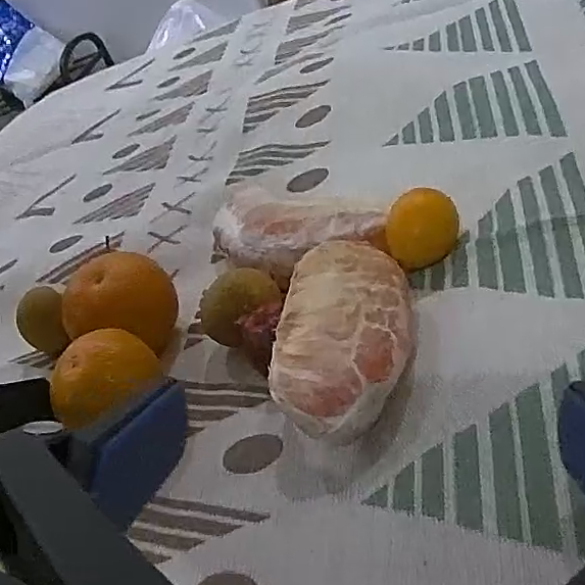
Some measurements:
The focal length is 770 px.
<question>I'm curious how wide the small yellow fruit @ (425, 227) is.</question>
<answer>23 mm</answer>
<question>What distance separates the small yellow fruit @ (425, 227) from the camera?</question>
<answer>234 mm</answer>
